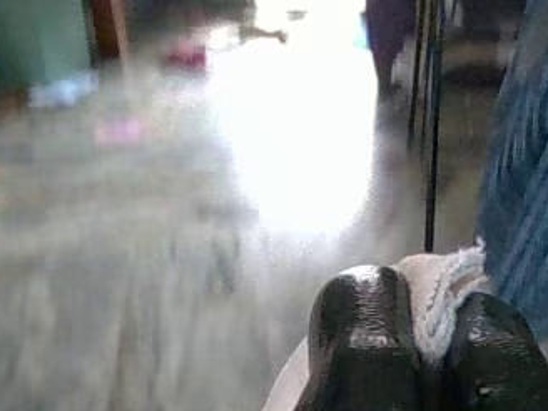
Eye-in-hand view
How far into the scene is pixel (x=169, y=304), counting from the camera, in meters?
1.372
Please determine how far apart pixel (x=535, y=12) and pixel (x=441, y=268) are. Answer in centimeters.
75.3
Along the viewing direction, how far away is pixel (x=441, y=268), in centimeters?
8.7
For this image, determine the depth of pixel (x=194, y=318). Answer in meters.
1.330
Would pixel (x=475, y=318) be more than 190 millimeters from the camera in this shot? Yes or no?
no
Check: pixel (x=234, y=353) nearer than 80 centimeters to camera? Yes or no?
no
